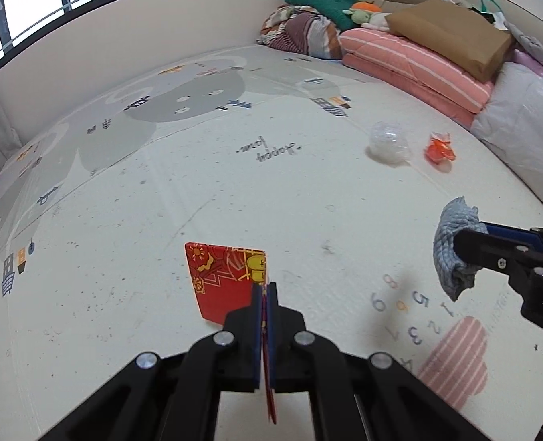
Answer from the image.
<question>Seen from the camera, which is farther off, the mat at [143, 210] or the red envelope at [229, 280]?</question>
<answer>the mat</answer>
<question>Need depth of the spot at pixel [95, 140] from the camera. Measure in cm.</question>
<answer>about 53.9 cm</answer>
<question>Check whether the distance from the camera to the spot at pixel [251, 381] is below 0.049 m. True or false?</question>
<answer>false</answer>
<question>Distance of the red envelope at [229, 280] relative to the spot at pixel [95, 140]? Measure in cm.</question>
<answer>about 64.1 cm</answer>
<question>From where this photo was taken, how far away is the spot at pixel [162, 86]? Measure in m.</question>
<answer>about 0.757 m</answer>
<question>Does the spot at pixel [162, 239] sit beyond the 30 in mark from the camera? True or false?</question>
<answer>false</answer>
